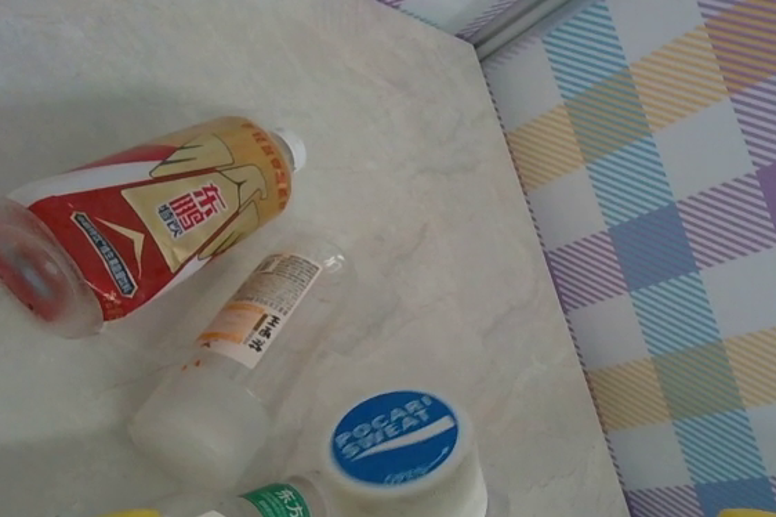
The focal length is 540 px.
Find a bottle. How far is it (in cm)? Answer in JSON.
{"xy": [203, 422], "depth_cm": 24.6}
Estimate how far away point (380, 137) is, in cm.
49.7
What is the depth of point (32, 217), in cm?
20.3
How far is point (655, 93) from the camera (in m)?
0.641
